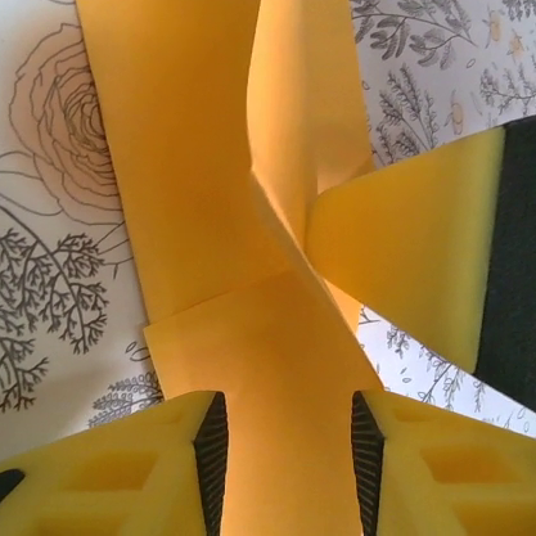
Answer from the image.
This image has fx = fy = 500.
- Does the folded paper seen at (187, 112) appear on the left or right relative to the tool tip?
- Left
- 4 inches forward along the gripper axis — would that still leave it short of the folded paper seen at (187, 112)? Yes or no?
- No
